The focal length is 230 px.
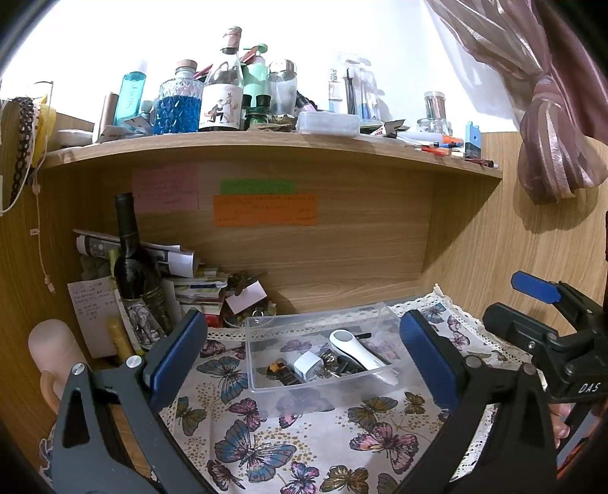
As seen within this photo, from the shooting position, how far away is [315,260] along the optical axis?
50.6 cm

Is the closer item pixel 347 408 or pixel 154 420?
pixel 154 420

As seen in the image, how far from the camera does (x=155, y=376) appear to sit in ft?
0.19

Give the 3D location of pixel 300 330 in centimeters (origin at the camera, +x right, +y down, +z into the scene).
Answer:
(-0.7, 16.8, 44.4)

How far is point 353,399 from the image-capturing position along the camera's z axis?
267 millimetres

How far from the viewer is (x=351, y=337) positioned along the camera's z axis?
0.38m

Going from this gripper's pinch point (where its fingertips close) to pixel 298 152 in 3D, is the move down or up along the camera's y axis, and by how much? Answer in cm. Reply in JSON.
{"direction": "up", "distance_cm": 15.0}

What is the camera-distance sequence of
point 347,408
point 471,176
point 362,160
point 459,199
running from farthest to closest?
1. point 459,199
2. point 471,176
3. point 362,160
4. point 347,408

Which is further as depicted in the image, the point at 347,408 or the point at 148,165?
the point at 148,165

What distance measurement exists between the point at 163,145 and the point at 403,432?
17.44 inches

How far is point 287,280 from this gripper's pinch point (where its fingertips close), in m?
0.38

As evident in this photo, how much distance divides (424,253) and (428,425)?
45.5 cm

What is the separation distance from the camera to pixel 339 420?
0.805 feet

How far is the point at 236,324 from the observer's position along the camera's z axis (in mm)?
393

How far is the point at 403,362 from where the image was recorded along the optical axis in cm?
26.5

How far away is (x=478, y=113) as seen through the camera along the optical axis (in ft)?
1.22

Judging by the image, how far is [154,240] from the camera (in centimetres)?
40.4

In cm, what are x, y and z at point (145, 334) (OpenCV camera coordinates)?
(-22.2, 12.4, 25.4)

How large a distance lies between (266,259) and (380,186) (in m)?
0.30

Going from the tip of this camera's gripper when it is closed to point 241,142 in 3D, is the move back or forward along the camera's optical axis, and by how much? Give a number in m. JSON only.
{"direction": "forward", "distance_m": 0.080}

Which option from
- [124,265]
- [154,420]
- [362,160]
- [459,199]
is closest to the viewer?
[154,420]

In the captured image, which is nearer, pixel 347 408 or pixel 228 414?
pixel 228 414

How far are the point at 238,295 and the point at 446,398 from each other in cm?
37.2

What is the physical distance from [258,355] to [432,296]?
43.6cm

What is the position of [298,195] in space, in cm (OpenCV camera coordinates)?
(-1.2, -9.9, 45.7)

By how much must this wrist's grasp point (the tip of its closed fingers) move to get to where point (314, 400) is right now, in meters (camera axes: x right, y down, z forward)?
(0.013, 0.162, 0.118)

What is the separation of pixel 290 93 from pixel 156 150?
0.709 ft
